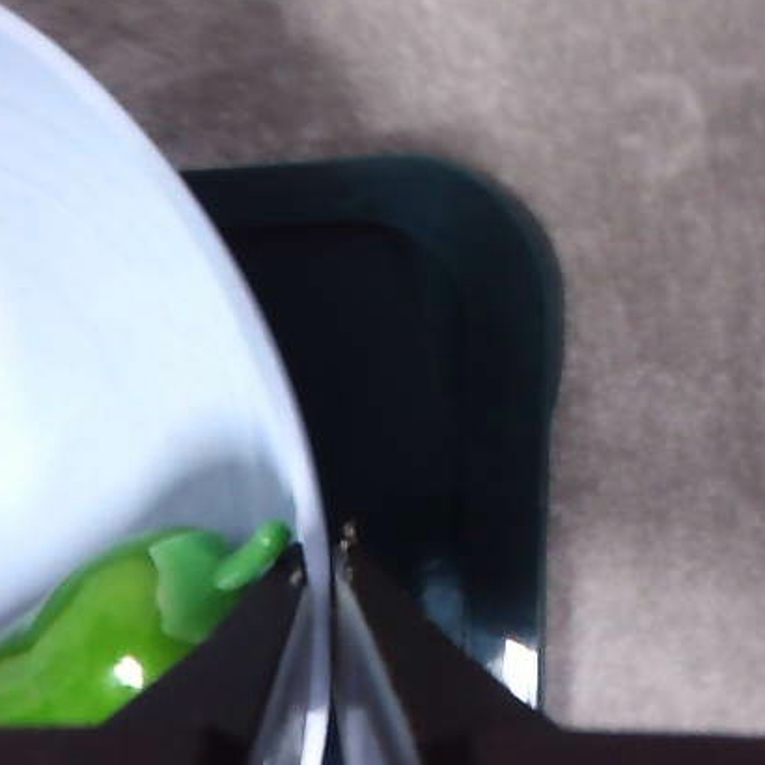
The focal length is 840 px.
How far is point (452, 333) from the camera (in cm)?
13.3
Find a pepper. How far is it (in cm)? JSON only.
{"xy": [131, 611], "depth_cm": 13.3}
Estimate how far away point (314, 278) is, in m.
0.14
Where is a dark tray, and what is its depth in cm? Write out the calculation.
Position in the image: (405, 280)
Edges: (347, 162), (541, 633)
Apparent size = sqrt((541 - 347)^2 + (633 - 162)^2) = 509 px
True size: about 8.1 cm
Distance from the camera = focal length * true size / apparent size = 840 * 8.1 / 509 = 13.4 cm
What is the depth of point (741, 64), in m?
0.11
